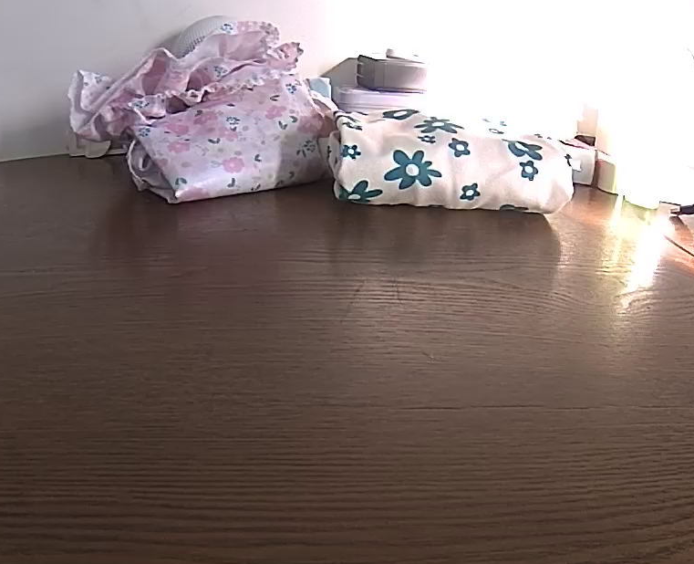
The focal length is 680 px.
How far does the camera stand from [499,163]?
473mm

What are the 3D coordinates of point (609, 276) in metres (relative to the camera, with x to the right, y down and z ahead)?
(0.163, -0.011, 0.407)

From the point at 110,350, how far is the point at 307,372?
0.280ft

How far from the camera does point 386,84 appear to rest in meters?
0.640

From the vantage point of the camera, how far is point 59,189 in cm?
52.8

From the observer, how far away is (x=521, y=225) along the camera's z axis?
478 millimetres

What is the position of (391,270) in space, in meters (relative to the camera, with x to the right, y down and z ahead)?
(0.025, -0.007, 0.379)

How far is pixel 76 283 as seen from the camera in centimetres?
34.5

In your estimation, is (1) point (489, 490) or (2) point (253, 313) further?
(2) point (253, 313)

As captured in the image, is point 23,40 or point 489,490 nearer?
point 489,490

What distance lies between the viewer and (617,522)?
0.198 meters

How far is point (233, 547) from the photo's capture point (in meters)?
0.178

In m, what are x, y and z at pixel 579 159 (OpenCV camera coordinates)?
(0.222, -0.128, 0.629)

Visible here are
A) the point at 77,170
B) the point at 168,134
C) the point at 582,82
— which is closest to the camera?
the point at 168,134

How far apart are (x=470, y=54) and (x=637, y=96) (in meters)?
0.172

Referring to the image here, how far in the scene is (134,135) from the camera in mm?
504

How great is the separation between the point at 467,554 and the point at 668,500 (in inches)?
3.29

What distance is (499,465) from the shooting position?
0.730ft

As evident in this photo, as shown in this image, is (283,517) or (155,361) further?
(155,361)

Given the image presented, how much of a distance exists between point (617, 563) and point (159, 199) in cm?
40.6

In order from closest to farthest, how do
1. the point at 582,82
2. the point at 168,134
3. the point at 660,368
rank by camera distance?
the point at 660,368
the point at 168,134
the point at 582,82

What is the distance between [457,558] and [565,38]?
2.099ft

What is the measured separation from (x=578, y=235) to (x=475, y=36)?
11.66 inches
